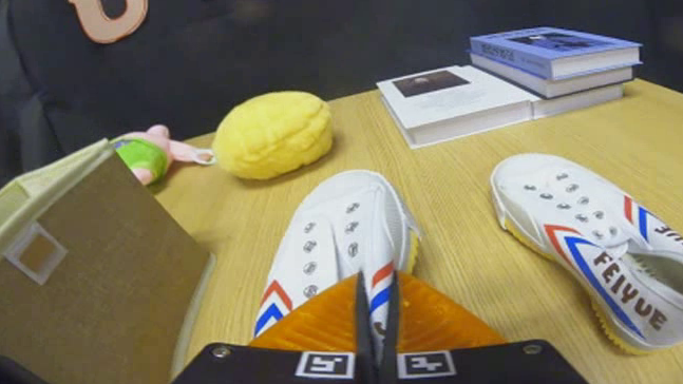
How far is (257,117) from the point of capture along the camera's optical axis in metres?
0.373

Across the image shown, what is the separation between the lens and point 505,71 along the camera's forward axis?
0.438 metres

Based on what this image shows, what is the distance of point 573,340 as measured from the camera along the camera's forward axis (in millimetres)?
143

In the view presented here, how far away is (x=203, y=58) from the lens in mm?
726

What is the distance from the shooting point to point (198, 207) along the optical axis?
0.415 meters

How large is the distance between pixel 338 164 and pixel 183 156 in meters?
0.291

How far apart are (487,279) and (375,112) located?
40.3 centimetres

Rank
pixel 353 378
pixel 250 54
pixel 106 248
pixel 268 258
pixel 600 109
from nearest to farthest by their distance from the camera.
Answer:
pixel 353 378, pixel 106 248, pixel 268 258, pixel 600 109, pixel 250 54

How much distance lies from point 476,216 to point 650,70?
0.936 metres

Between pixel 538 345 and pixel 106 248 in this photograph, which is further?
pixel 106 248

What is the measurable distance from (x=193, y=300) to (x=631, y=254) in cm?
30.5

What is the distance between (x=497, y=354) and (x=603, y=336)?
13.0cm

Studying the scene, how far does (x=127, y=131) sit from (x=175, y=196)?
0.567 meters

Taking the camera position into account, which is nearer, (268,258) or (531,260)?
(531,260)

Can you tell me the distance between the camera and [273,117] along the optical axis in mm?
374

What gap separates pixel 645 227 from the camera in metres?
0.141

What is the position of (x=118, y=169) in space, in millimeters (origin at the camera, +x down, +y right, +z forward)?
(-14, -164, 215)

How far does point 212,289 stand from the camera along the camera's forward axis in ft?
0.892

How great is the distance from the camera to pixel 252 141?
14.46 inches

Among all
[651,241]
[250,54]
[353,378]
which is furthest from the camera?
[250,54]

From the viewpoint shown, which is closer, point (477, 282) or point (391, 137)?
point (477, 282)

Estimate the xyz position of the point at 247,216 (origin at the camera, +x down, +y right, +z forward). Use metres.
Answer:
(0.032, -0.102, 0.367)

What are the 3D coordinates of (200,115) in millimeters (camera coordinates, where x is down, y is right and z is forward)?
(-214, -367, 815)
